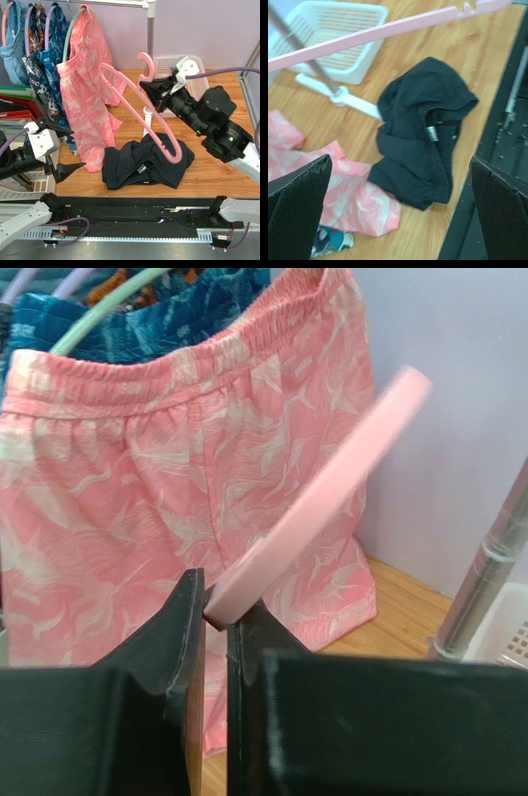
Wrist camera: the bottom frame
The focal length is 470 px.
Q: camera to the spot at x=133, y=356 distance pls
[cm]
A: Around 41.2 cm.
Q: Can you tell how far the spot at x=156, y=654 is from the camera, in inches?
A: Around 3.3 in.
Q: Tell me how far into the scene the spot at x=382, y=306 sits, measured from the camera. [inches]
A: The spot at x=382, y=306 sits about 22.0 in away.
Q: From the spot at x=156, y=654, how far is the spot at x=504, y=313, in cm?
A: Straight line: 54.0 cm.
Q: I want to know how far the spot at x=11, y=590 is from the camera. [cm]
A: Depth: 34.3 cm.
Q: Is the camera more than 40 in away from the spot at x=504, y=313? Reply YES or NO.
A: NO
